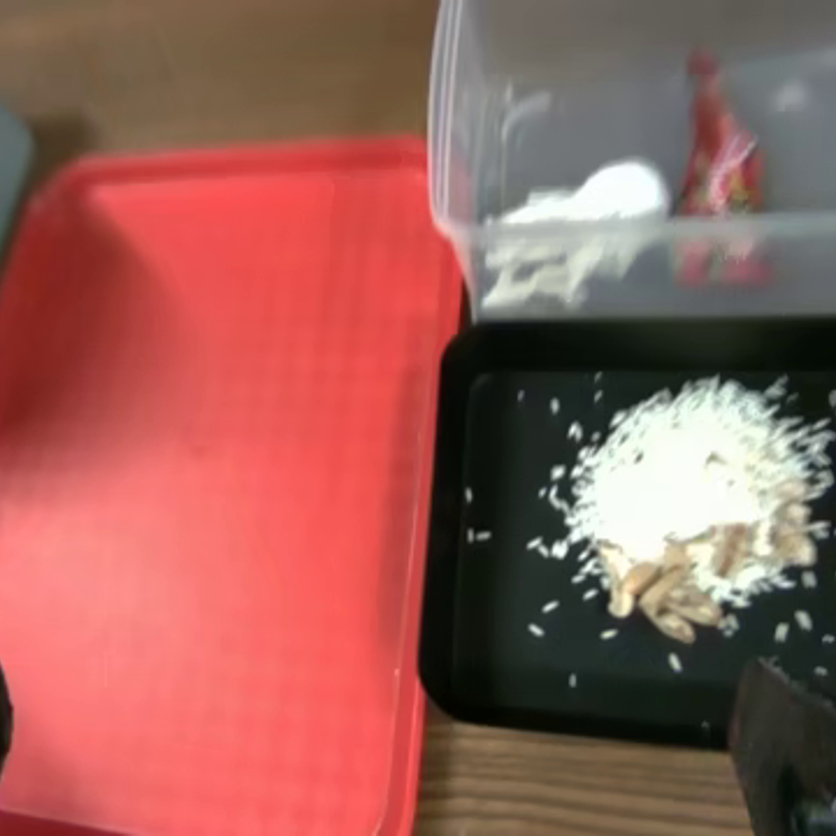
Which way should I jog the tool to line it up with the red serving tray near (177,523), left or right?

Left.

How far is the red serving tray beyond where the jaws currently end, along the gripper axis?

About 27.8 cm.

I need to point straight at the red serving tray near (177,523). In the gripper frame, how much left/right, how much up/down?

10.7 cm left, 15.3 cm down.

